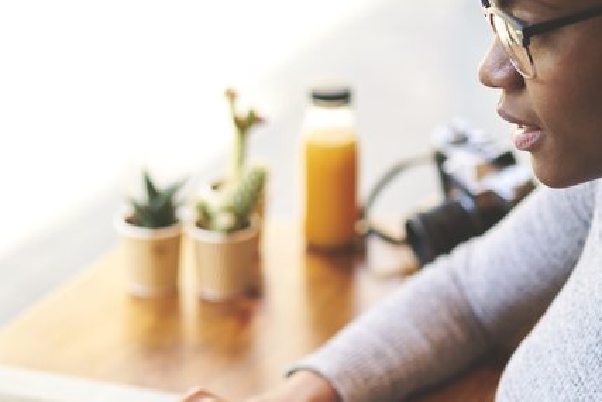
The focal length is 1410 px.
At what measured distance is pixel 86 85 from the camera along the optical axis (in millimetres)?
2030

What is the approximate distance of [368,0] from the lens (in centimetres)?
307

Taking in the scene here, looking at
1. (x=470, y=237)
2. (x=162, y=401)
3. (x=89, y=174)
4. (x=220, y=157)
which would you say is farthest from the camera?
(x=220, y=157)

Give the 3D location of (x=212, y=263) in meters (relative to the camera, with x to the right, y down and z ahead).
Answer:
(-0.10, 0.07, 1.64)

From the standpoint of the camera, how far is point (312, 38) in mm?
2973

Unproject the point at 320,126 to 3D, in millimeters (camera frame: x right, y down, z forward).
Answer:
(24, -91, 1751)

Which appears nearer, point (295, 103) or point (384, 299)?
point (384, 299)

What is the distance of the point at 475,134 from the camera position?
1.82 metres

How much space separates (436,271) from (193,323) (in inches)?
11.6

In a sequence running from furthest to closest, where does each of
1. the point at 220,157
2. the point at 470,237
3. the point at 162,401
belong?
the point at 220,157 > the point at 470,237 > the point at 162,401

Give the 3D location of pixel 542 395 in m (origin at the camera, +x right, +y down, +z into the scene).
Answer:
(0.21, 0.17, 1.22)

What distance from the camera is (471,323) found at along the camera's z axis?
1.46m

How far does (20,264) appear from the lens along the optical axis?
187 cm

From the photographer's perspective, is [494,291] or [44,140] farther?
[44,140]

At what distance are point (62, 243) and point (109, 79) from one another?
0.92 feet

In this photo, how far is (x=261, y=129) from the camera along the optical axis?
120 inches

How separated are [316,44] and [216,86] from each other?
0.51m

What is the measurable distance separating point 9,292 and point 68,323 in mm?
261

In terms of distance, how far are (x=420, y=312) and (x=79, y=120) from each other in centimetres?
76

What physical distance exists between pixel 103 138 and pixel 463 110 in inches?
47.4

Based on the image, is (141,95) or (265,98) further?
(265,98)

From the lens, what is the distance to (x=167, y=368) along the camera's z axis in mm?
1504

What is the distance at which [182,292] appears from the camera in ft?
5.52
